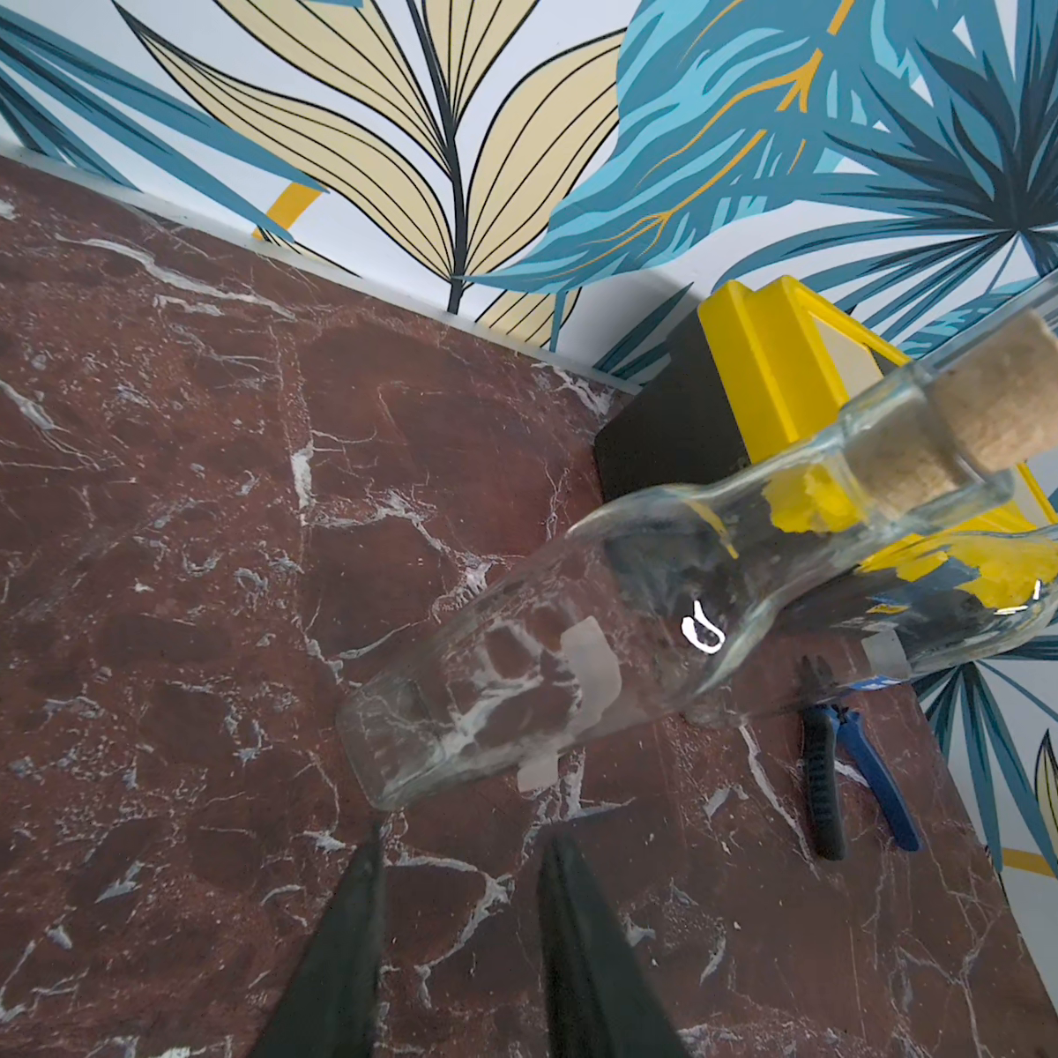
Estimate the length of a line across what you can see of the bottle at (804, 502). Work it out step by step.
True span ≈ 27.5 cm
Edges: (365, 788), (1056, 339)
Span in the image = √((1056 - 365)² + (788 - 339)²) = 824 px
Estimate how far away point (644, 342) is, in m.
0.588
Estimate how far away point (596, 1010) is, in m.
0.062
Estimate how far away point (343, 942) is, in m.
0.071
